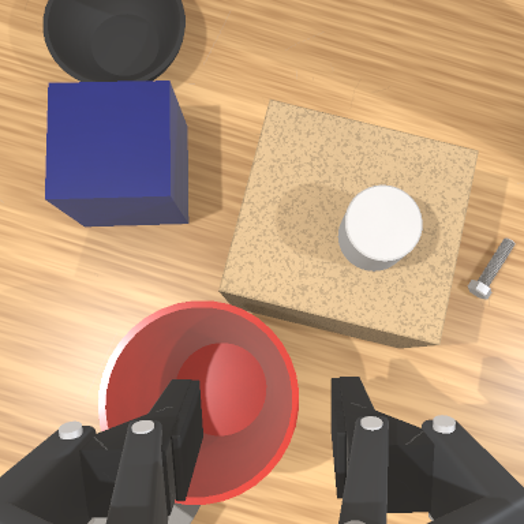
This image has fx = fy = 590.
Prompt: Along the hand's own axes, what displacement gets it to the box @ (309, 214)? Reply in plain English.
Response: 1.3 cm right, 2.2 cm up and 13.5 cm forward, relative to the hand.

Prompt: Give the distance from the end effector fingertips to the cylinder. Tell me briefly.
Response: 11.4 cm from the fingertips.

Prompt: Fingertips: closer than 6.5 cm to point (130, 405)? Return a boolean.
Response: False

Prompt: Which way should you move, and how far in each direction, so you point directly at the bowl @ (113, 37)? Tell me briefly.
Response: Move the gripper 11.0 cm left and 11.1 cm up.

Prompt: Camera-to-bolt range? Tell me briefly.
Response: It's roughly 35.8 cm from the lens.

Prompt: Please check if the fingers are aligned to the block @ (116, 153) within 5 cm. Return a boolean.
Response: False

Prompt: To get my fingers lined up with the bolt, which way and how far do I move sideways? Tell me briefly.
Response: Around 12.5 cm right.

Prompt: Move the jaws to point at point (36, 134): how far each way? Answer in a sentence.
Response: Move 15.6 cm left and 5.2 cm up to align with point (36, 134).

